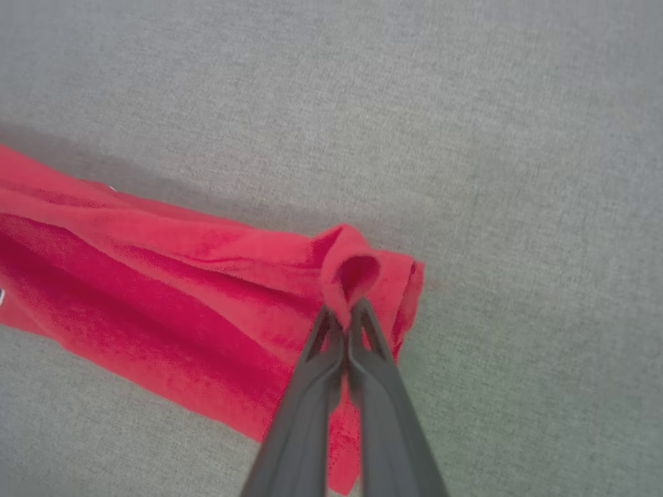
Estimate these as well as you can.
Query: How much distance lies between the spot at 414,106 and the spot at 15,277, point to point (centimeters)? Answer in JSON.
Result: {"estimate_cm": 24.4}
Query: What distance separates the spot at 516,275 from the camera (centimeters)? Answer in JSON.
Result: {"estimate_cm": 16.5}
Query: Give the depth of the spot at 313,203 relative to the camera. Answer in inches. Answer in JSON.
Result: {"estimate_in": 7.3}
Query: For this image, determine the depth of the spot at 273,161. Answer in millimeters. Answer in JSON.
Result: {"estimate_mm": 195}
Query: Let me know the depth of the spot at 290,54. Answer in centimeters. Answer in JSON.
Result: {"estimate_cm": 21.3}
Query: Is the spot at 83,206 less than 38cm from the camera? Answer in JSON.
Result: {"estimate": true}
